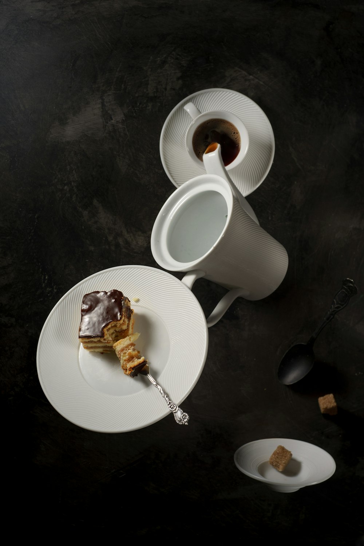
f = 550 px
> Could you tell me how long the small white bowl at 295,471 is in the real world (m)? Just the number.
0.132
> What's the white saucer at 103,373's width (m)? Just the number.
0.200
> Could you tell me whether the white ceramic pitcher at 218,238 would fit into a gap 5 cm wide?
No
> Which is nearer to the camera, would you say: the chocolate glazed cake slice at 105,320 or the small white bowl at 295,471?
chocolate glazed cake slice
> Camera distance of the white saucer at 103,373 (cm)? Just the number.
62.8
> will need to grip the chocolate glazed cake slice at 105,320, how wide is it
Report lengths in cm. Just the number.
6.1
